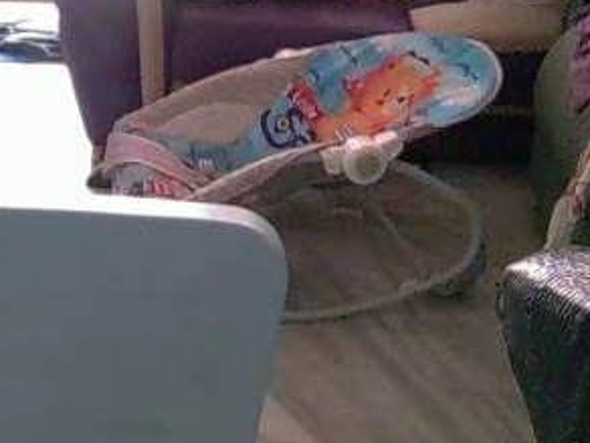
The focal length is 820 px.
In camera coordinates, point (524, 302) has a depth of 4.0 in.
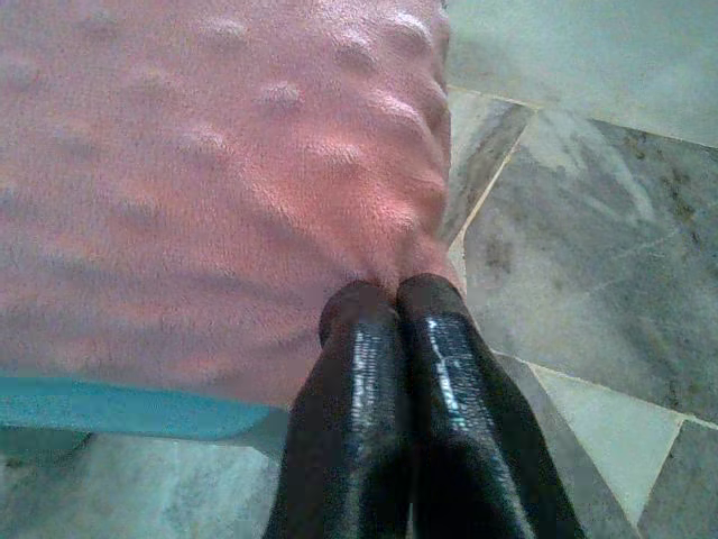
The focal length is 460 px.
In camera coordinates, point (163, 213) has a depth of 4.0 in.
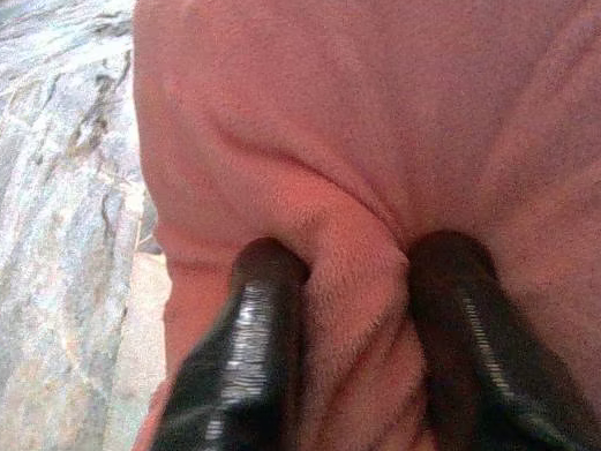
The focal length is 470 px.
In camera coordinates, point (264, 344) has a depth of 2.4 in.
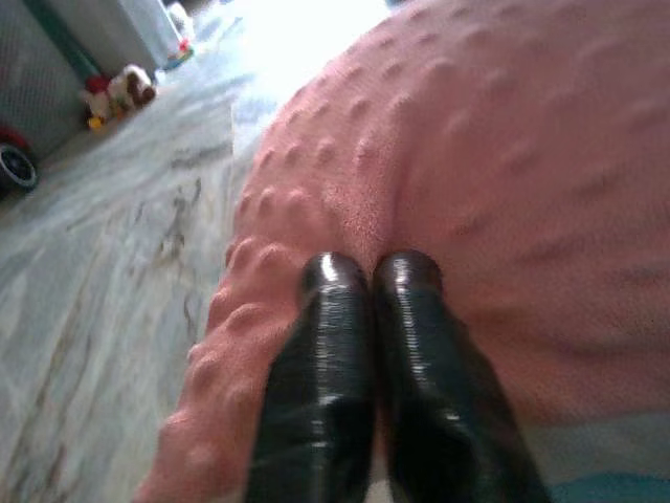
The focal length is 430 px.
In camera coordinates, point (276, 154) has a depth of 6.3 in.
